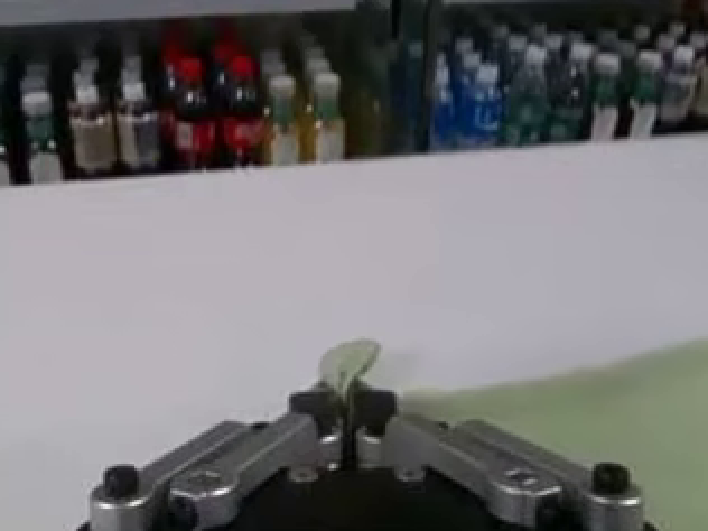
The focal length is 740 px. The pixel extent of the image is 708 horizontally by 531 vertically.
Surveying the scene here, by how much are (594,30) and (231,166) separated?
74.8 centimetres

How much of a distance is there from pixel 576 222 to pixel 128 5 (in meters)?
0.782

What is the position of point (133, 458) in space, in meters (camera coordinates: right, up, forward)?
(-0.070, -0.060, 0.231)

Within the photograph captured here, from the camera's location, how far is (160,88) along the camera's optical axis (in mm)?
1085

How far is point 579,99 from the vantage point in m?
1.245

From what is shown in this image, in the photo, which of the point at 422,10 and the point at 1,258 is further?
the point at 422,10

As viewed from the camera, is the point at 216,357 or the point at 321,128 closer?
the point at 216,357

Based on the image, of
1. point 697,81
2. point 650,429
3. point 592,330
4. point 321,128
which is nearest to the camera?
point 650,429

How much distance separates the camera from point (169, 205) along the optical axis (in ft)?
1.165

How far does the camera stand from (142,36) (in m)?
1.182

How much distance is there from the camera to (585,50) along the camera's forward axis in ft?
3.965

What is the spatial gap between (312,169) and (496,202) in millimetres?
97

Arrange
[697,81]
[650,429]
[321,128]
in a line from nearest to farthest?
[650,429]
[321,128]
[697,81]

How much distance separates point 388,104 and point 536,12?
1.638 ft

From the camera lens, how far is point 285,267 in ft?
1.046

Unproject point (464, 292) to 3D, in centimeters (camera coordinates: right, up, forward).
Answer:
(4.5, -1.1, 31.3)

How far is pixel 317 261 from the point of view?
1.067 ft

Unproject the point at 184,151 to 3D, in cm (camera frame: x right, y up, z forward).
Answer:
(-25.8, 17.3, 109.7)

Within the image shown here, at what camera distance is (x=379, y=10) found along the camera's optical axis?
1.004m

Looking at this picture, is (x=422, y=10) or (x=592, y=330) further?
(x=422, y=10)

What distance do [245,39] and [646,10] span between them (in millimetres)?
784

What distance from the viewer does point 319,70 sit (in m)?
1.145

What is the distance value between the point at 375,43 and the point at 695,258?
2.532ft
